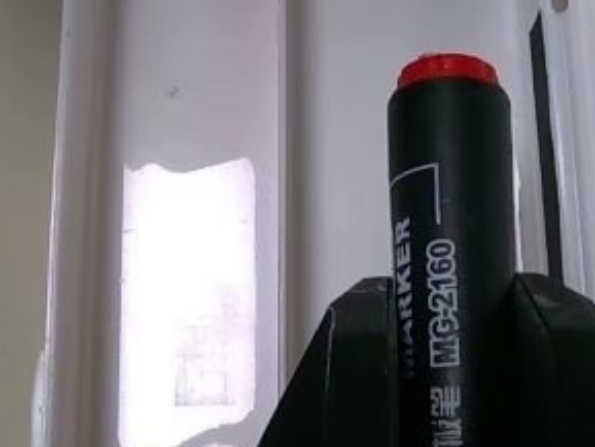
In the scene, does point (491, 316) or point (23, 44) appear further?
point (23, 44)

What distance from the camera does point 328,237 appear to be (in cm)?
14.3

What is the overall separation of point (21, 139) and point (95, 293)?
0.03 m

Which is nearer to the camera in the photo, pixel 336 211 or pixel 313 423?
pixel 313 423

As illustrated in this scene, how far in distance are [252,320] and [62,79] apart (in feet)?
0.19

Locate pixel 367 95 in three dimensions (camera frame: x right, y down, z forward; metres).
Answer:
(0.013, -0.023, 0.150)

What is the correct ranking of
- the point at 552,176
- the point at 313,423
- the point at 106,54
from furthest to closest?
the point at 106,54 → the point at 552,176 → the point at 313,423

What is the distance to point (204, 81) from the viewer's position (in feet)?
0.50

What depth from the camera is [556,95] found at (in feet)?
0.45

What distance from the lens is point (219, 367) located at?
140mm

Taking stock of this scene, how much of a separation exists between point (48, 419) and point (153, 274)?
2.9 centimetres

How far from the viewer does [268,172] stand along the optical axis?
0.15 m

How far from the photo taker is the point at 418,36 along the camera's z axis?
15.3 centimetres

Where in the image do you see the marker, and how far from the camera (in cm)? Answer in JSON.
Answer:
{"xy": [441, 262], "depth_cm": 10.3}

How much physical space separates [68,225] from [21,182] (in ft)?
0.05

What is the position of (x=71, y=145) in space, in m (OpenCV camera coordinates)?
(-0.040, -0.014, 0.153)

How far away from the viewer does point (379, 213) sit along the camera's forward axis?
0.472 feet

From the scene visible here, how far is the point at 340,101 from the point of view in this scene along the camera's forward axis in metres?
0.15
